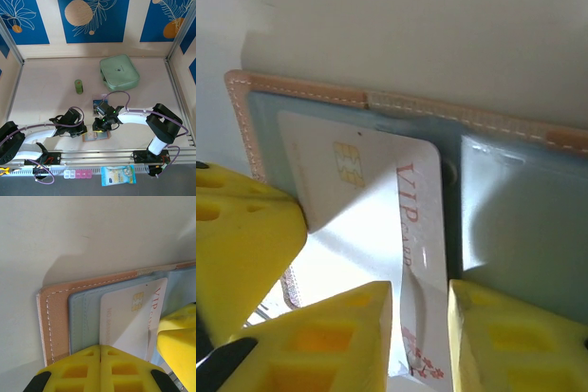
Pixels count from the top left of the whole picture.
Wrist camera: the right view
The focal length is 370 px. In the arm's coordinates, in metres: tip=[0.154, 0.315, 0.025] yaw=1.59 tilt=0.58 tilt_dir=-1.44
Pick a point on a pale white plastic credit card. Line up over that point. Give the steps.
Pale white plastic credit card: at (365, 209)
Where the gripper would land: (429, 288)
Offset right in the picture ≈ -0.021 m
Offset up in the picture ≈ 0.016 m
Picture right, in the arm's axes = (cos(yaw), sin(yaw)) = (cos(1.59), sin(1.59)) = (-0.019, 1.000)
Picture up, in the arm's axes = (-sin(yaw), cos(yaw)) = (-1.000, -0.019)
Move = offset right * picture right + offset up * picture up = -0.021 * (-0.019, 1.000) + 0.016 * (-1.000, -0.019) = (-0.016, -0.021) m
Goal = tip + move = (0.154, 0.315) + (-0.016, -0.021) = (0.138, 0.294) m
Length of the move = sqrt((-0.016)^2 + (-0.021)^2) = 0.026 m
Lined up before the move (within 0.02 m)? 0.026 >= 0.02, so no
